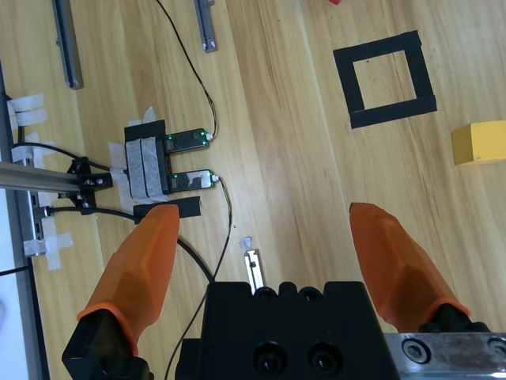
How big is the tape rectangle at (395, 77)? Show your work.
Physical size ≈ 10.3 cm
Edges: (343, 91), (427, 70)
Apparent size = √((427 − 343)² + (91 − 70)²) = 87 px
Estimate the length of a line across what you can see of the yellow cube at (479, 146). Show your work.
Physical size ≈ 4.3 cm
Edges: (477, 122), (481, 162)
Apparent size = √((481 − 477)² + (162 − 122)²) = 40 px
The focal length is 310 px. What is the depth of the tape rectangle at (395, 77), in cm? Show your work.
Distance = focal length × physical size ÷ apparent size = 310 × 10.3 ÷ 87 = 36.7 cm
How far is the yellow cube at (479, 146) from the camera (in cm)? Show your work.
Distance = focal length × physical size ÷ apparent size = 310 × 4.3 ÷ 40 = 33.3 cm
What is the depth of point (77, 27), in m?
0.421
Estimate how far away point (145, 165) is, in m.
0.384
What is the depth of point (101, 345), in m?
0.078
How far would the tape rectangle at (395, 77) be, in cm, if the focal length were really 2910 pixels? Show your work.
Distance = focal length × physical size ÷ apparent size = 2910 × 10.3 ÷ 87 = 344.5 cm
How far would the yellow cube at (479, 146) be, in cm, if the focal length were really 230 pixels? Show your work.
Distance = focal length × physical size ÷ apparent size = 230 × 4.3 ÷ 40 = 24.7 cm
